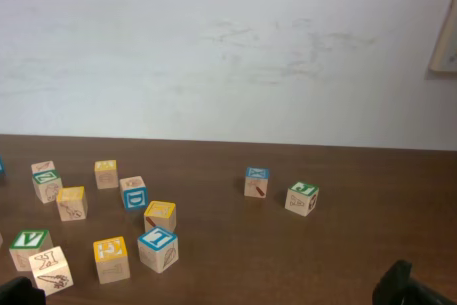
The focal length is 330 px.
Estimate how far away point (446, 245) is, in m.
0.36
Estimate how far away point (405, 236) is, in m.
0.38
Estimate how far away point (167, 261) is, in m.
0.33
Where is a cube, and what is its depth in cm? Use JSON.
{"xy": [157, 241], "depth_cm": 32.7}
